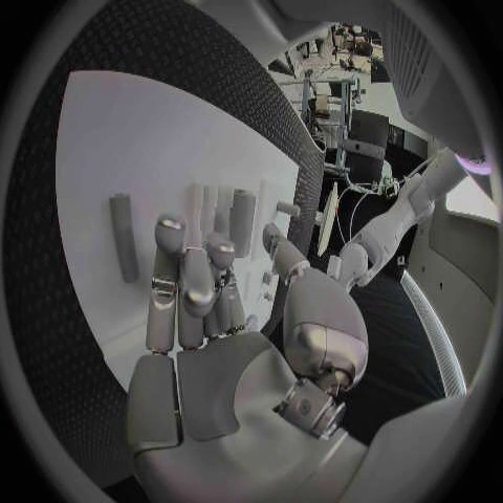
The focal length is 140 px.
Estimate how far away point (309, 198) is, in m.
0.464
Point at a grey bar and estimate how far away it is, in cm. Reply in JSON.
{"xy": [125, 237], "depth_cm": 7.2}
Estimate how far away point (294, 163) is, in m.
0.290
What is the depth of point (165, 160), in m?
0.092
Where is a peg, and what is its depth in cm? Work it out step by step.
Pixel: (243, 222)
Opposite edges: (230, 222), (253, 224)
Size in the image = √((253 - 230)² + (224 - 222)²) = 23 px
Real size ≈ 2.5 cm
Distance from the camera = focal length · real size / size in the image = 140 · 2.5 / 23 = 15.2 cm
